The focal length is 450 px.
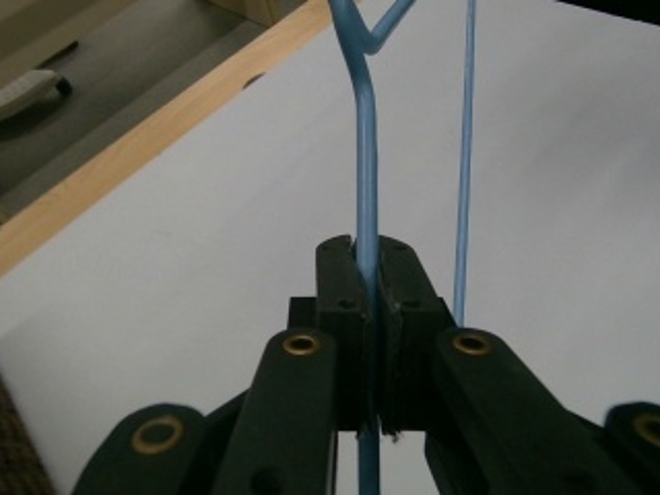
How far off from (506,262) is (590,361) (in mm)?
79

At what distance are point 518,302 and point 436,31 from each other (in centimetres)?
31.4

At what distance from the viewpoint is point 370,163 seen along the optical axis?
0.094m

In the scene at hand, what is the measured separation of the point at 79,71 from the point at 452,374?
2.013m

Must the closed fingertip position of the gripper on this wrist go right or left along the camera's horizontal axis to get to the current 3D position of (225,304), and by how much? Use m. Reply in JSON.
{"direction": "left", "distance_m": 0.086}

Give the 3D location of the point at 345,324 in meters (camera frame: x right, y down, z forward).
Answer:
(0.002, 0.013, 0.075)

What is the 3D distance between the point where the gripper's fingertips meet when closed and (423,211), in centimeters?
24.8

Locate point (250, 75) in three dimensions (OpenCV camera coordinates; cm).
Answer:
(-9.3, -20.1, 51.7)

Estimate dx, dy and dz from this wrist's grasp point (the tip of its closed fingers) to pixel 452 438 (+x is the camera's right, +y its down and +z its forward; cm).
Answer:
(1.2, 2.2, -4.5)

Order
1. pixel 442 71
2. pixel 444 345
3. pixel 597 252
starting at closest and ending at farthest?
pixel 444 345 < pixel 597 252 < pixel 442 71

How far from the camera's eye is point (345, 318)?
0.245 feet

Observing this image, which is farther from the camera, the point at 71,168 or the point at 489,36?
the point at 71,168

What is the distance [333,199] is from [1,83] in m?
1.236

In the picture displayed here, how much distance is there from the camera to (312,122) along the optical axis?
42.7 centimetres

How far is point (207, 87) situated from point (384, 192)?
28.5 cm

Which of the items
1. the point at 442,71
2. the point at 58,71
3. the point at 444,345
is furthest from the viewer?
the point at 58,71

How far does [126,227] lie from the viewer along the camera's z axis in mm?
397

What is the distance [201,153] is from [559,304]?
334mm

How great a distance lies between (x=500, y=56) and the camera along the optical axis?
1.408 feet

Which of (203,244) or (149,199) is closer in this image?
(203,244)

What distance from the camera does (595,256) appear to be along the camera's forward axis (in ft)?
0.997

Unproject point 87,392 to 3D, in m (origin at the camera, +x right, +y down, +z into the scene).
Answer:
(-0.177, 0.106, 0.317)

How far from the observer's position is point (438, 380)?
0.220ft

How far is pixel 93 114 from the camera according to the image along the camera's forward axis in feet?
4.916

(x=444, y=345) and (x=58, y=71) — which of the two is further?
(x=58, y=71)

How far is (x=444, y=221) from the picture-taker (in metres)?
0.341

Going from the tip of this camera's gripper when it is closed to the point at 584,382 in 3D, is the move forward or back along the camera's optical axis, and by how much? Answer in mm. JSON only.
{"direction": "forward", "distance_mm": 151}
